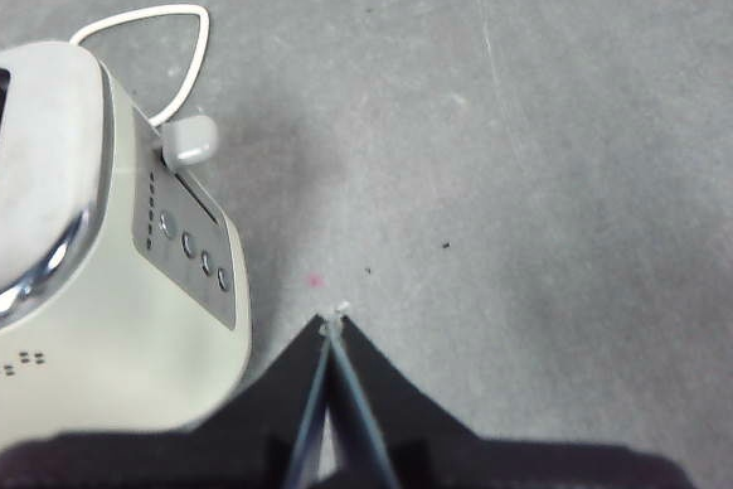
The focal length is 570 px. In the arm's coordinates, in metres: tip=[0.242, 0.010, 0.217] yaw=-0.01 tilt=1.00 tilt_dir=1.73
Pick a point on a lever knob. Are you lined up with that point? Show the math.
Lever knob: at (189, 140)
Going straight down, the gripper lands at: (438, 486)
Gap right in the image ≈ -0.093 m
Gap up in the image ≈ 0.135 m
Image right, in the arm's axes = (cos(yaw), sin(yaw)) = (cos(-0.01), sin(-0.01)) = (1.000, -0.010)
Image up, in the arm's axes = (-sin(yaw), cos(yaw)) = (0.010, 1.000)
Move = gap right × image right + gap up × image up = -0.093 × (1.000, -0.010) + 0.135 × (0.010, 1.000) = (-0.092, 0.136) m
Target = tip + move = (0.242, 0.010) + (-0.092, 0.136) = (0.150, 0.146) m
Distance to move = √((-0.092)² + 0.136²) = 0.164 m
Lined up (within 0.02 m)? 0.164 ≥ 0.02, so no
